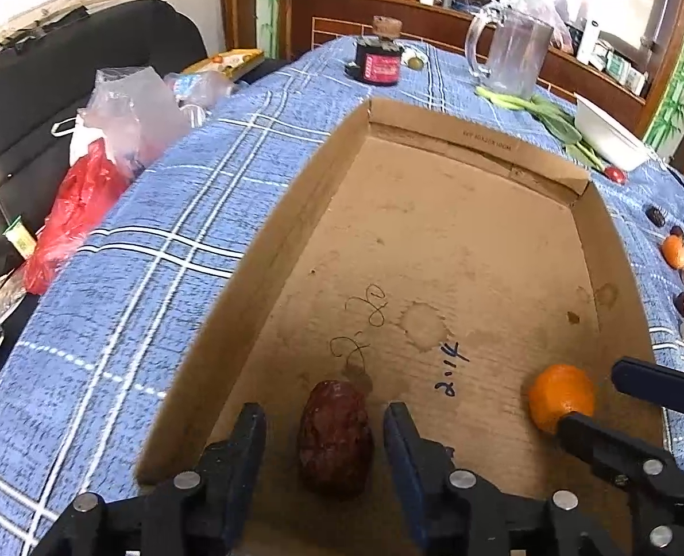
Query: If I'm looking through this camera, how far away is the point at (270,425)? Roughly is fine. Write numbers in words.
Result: Thirteen centimetres.
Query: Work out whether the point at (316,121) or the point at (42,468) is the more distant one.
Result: The point at (316,121).
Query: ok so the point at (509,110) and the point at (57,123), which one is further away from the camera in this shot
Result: The point at (57,123).
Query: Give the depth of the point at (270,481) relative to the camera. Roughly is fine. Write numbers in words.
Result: Twelve centimetres.
